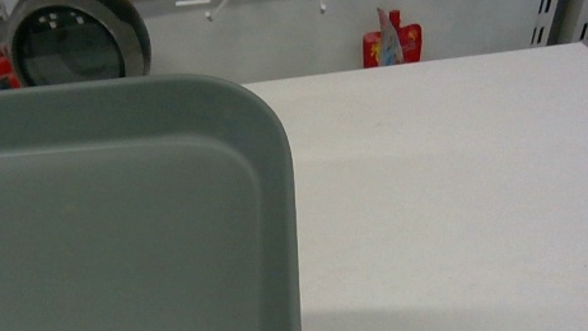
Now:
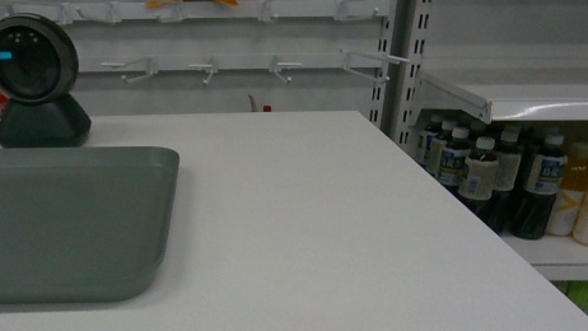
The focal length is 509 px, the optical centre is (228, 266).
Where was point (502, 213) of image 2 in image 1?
out of view
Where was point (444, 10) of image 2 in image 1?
out of view
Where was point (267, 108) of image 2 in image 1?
[394, 14]
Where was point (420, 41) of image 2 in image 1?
out of view
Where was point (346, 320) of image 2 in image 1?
out of view
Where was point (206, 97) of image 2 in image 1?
[309, 6]
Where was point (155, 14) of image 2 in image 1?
out of view
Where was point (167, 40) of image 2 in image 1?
out of view
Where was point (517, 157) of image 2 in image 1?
out of view
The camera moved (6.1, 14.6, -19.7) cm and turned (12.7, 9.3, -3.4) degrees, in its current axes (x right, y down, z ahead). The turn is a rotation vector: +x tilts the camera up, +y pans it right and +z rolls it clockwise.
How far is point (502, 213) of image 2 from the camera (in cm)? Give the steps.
Same point in image 1: out of view, so can't triangulate
Estimated depth ≈ 102.9 cm
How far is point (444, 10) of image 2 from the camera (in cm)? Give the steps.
Same point in image 1: out of view, so can't triangulate
Estimated depth ≈ 105.8 cm
